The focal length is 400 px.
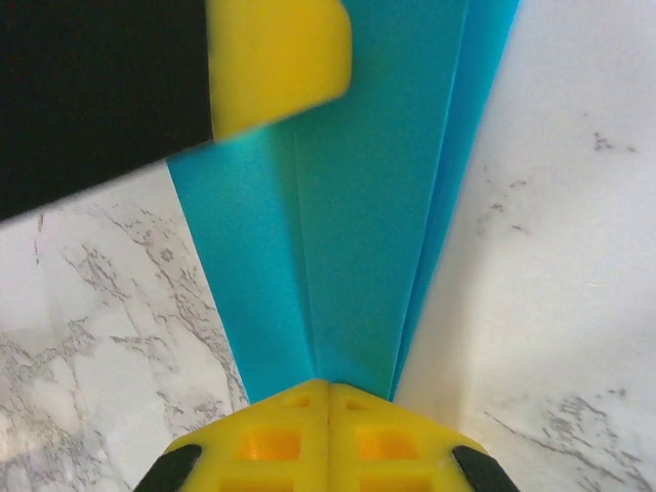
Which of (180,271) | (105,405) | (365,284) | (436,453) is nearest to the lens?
(436,453)

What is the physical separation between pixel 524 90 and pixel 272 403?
0.076 m

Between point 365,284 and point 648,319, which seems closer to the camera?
point 648,319

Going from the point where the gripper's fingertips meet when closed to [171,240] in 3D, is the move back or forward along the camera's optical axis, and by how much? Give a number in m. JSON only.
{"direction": "forward", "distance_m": 0.029}

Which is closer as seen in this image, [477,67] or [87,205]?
[477,67]

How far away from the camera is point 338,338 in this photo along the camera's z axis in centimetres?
9.1

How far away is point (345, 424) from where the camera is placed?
0.232ft

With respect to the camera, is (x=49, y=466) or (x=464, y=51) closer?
(x=464, y=51)

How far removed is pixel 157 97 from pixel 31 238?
6.03 inches

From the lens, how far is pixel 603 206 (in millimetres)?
67

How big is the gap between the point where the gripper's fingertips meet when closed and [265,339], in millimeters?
23

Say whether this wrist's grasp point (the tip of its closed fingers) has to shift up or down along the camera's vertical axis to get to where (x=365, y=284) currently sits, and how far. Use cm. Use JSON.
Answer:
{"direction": "up", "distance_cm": 2.9}

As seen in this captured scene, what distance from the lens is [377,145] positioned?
81 mm

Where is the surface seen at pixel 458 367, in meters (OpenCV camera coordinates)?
(0.026, 0.024, 0.080)

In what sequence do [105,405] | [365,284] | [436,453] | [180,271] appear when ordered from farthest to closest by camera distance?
[105,405] → [180,271] → [365,284] → [436,453]

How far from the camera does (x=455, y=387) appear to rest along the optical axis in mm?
80

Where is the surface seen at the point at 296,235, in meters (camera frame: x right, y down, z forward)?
(-0.007, -0.003, 0.095)

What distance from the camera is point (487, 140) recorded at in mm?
76

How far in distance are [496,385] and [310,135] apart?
6.4 centimetres

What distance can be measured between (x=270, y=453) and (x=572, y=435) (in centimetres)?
5.4

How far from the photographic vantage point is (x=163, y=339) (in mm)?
125

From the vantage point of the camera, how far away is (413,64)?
0.076 meters

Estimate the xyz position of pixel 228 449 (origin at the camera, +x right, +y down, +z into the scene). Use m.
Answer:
(-0.016, 0.031, 0.063)

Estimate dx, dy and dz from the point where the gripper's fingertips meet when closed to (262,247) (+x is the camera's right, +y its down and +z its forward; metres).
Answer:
(-0.017, -0.036, 0.008)

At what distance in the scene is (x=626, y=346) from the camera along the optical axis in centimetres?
6.6

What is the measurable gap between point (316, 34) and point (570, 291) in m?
0.063

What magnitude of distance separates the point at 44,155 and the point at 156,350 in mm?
91
